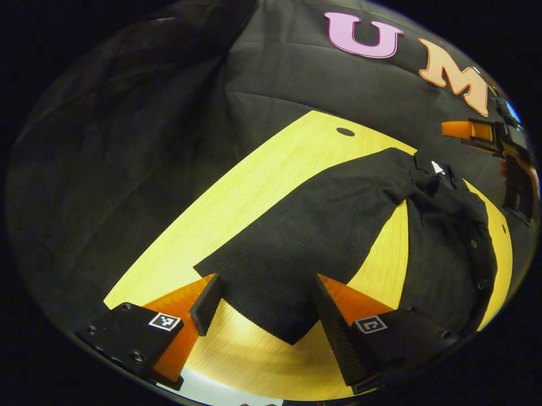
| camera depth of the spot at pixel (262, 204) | 22 cm |
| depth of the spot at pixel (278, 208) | 22 cm |
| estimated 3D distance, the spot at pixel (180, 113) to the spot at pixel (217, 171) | 37 cm |
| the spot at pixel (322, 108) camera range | 57 cm |
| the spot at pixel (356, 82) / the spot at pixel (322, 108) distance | 19 cm |
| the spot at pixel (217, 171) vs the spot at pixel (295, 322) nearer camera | The spot at pixel (295, 322) |
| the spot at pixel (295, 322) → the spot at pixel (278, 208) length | 15 cm |
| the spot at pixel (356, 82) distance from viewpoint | 43 cm |
